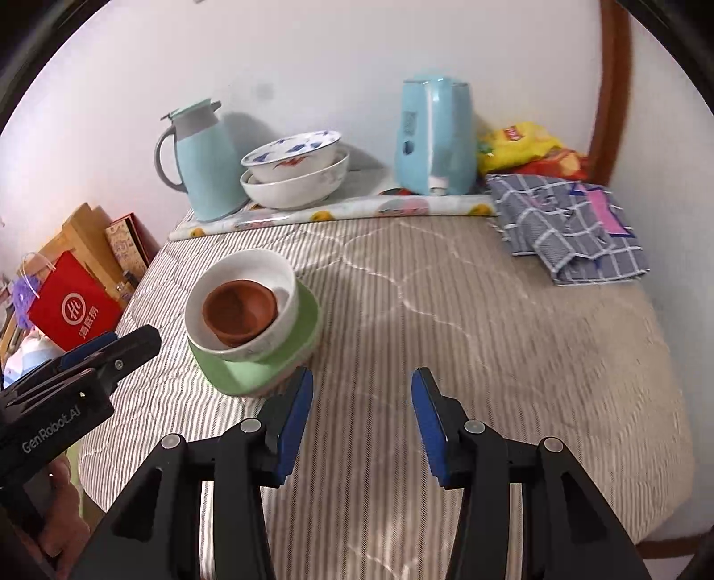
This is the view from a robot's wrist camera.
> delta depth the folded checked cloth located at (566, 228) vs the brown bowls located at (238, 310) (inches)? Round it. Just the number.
2
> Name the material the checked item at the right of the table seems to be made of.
Woven fabric
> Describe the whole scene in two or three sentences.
A table with a striped, quilted-looking cover stands against a white wall, with a stack of a brown bowl, a white bowl and a green plate on its left side. Along the back are a light blue jug, two stacked white bowls with patterns, a light blue kettle-like appliance, some colorful packets and a checked cloth. Gripper jaws with blue pads reach in from the bottom, and a red bag and other items sit beyond the left edge of the table.
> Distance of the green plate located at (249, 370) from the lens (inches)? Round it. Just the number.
10
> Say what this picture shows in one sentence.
Black gripper jaws with blue pads reach over a table with a striped cover, which holds bowls, a plate, a jug, a kettle-like appliance and a folded cloth.
